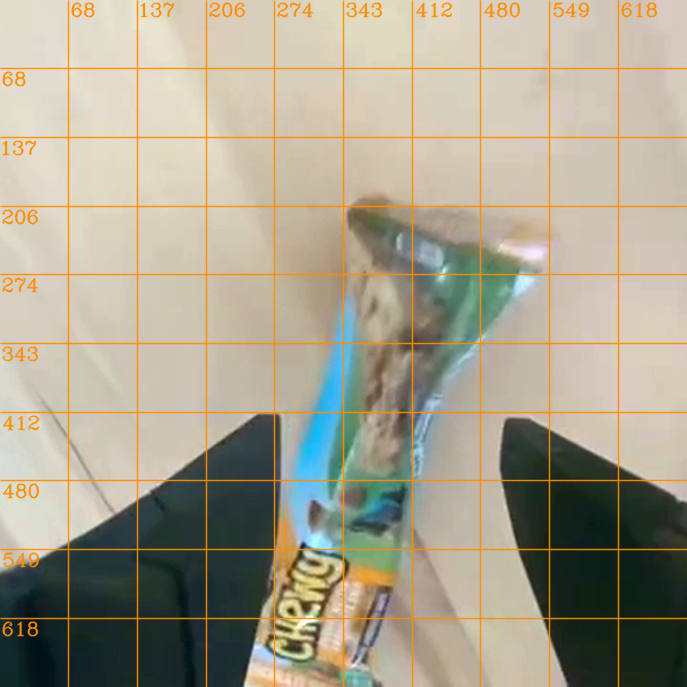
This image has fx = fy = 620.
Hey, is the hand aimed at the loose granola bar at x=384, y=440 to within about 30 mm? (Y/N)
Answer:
Y
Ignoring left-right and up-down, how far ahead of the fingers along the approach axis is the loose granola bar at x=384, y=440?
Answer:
approximately 29 mm
